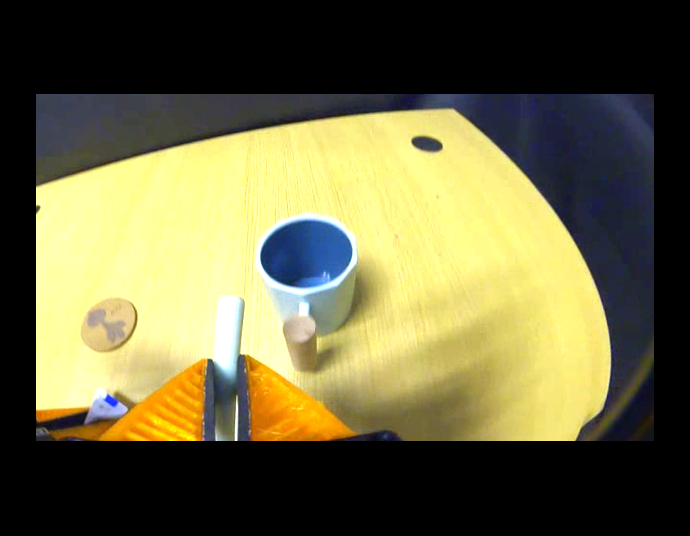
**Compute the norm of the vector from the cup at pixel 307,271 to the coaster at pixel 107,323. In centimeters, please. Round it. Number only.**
25

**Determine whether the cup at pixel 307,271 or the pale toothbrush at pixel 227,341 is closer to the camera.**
pale toothbrush

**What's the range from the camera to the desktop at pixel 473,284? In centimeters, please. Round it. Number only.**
34

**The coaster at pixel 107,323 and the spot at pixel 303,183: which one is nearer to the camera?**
coaster at pixel 107,323

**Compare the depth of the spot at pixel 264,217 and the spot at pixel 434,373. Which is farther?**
spot at pixel 264,217

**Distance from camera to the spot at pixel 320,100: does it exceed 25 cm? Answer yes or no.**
yes

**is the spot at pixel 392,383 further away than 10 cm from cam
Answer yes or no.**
yes

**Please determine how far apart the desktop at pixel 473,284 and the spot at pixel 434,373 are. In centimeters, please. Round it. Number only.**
12

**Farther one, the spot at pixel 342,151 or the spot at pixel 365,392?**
spot at pixel 342,151

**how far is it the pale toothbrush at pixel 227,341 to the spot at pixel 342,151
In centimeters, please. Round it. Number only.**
46

